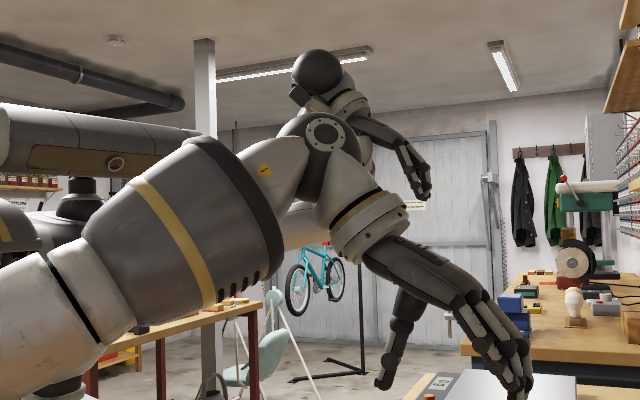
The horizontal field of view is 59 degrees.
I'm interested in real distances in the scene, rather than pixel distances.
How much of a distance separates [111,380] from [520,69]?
411.1 centimetres

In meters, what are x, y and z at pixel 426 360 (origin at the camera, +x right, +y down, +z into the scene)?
(0.950, 1.431, 5.047)

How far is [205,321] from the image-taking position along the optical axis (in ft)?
8.512

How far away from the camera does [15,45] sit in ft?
10.845

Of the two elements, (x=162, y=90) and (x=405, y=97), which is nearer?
(x=162, y=90)

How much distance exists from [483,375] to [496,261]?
410.0 cm

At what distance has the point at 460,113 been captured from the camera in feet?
17.711

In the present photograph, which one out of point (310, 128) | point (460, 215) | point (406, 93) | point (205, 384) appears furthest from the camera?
point (460, 215)

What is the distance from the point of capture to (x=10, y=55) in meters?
3.143

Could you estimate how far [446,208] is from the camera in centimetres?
540.8

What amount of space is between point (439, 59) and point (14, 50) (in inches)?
103.69

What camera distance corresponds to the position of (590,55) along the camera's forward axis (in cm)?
391.3

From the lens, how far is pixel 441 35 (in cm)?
338.1

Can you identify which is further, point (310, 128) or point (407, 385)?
point (407, 385)

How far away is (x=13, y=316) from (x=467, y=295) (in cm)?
28.6

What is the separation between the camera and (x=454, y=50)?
369.1 centimetres

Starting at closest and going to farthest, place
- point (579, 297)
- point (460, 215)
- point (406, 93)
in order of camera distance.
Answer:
point (579, 297) < point (406, 93) < point (460, 215)

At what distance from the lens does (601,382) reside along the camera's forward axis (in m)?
1.949

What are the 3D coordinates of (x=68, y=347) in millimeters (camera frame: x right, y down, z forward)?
(-150, 88, 337)

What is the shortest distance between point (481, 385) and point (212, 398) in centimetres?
195.5

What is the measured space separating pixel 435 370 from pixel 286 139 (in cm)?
462.9

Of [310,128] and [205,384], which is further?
[205,384]

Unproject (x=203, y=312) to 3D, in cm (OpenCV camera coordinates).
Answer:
(-56.6, 54.6, 274.9)
